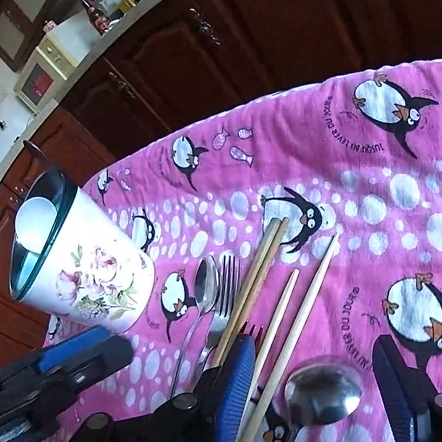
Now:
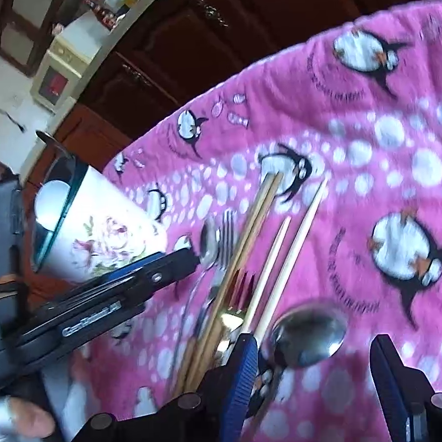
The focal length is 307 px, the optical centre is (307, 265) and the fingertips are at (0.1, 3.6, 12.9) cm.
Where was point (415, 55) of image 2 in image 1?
[437, 113]
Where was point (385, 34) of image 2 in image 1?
[408, 88]
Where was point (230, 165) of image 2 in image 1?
[230, 203]
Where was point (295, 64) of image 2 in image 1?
[310, 105]
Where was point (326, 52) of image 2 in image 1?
[345, 98]
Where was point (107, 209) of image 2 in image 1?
[96, 238]
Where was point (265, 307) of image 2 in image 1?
[275, 361]
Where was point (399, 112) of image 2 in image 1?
[415, 171]
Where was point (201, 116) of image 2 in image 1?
[200, 145]
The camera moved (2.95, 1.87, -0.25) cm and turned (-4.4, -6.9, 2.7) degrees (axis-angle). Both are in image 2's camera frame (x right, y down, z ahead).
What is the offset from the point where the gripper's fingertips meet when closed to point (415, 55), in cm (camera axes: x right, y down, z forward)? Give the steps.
Match in image 1: (437, 113)
Lens distortion: large, but it mostly cancels out here
Corrected for the turn = (437, 113) rotated by (4.4, 6.9, -2.7) degrees = (481, 64)
Shift in x = 481 - 415 = 66 px
Pixels from centre = 481 - 307 = 174 px
Depth = (focal length × move right - pixels from centre × move ahead) / shift = (307 × 2.95 - 174 × (-0.25)) / 66 = (905.65 - (-43.5)) / 66 = 949.15 / 66 = 14.4 cm
Right of the camera ≈ 6.5 cm
Down from the camera ≈ -12.7 cm
Offset = (right, down, depth) - fingertips = (6.5, -12.7, 14.4) - (0.1, 3.6, 12.9) = (6.4, -16.3, 1.5) cm
Between the fingers? no
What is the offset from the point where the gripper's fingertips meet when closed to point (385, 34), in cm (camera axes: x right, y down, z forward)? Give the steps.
Match in image 1: (408, 88)
Lens distortion: large, but it mostly cancels out here
Corrected for the turn = (408, 88) rotated by (4.4, 6.9, -2.7) degrees = (447, 39)
Shift in x = 447 - 385 = 62 px
Pixels from centre = 447 - 307 = 140 px
Depth = (focal length × move right - pixels from centre × move ahead) / shift = (307 × 2.95 - 140 × (-0.25)) / 62 = (905.65 - (-35)) / 62 = 940.65 / 62 = 15.2 cm
Right of the camera ≈ 5.0 cm
Down from the camera ≈ -14.9 cm
Offset = (right, down, depth) - fingertips = (5.0, -14.9, 15.2) - (0.1, 3.6, 12.9) = (4.9, -18.5, 2.3) cm
Between the fingers? no
